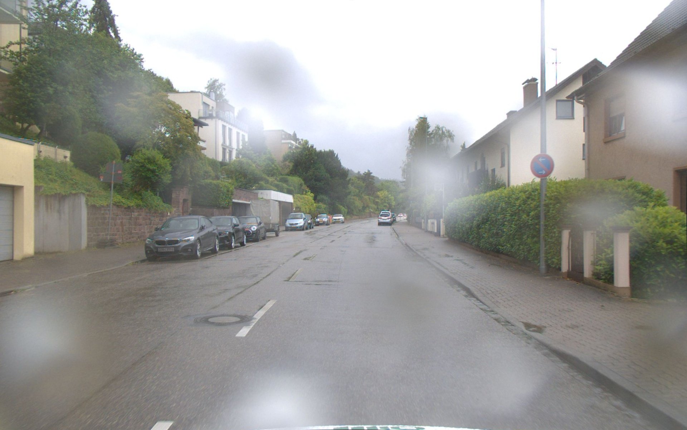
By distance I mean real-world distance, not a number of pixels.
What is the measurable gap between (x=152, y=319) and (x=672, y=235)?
936cm

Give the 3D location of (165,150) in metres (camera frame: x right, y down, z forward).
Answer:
(-11.11, -3.52, 34.90)

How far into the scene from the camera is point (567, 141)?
39.0 metres

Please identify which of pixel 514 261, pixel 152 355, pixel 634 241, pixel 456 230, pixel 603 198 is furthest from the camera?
pixel 456 230

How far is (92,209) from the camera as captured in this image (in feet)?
77.1

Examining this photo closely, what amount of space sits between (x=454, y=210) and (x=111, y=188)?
16.2 m

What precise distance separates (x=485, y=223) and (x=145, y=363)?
17120mm

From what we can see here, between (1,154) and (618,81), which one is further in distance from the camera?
(618,81)

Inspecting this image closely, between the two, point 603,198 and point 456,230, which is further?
point 456,230

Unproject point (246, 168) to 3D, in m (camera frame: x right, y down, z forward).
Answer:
(-10.60, -4.19, 59.59)

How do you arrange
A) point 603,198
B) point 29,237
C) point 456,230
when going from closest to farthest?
1. point 603,198
2. point 29,237
3. point 456,230

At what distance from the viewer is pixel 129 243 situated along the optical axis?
1068 inches

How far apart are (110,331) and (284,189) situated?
62.4 meters

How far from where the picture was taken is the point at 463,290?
11.6 m

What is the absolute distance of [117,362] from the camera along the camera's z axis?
6181 mm

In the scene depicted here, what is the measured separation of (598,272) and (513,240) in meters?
4.91

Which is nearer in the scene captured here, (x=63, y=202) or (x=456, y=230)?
(x=63, y=202)

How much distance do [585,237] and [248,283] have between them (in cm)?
749

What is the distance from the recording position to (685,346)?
6.40 metres

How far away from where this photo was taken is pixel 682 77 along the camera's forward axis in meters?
17.1

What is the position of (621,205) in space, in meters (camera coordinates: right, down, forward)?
(6.34, -0.14, 13.44)

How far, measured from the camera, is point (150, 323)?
27.1 ft

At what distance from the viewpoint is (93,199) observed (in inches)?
988
